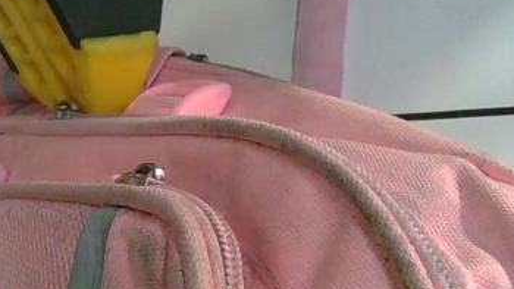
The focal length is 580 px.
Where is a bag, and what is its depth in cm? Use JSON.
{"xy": [451, 273], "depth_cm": 10.2}
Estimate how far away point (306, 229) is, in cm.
11.8
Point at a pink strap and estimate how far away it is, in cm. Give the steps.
Pixel: (320, 13)
Endpoints: (297, 18), (346, 22)
Apparent size = sqrt((346 - 297)^2 + (22 - 18)^2) = 49 px
Actual size: about 2.5 cm
Depth = focal length * actual size / apparent size = 580 * 2.5 / 49 = 29.6 cm
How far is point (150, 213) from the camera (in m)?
0.113
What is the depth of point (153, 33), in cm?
21.5
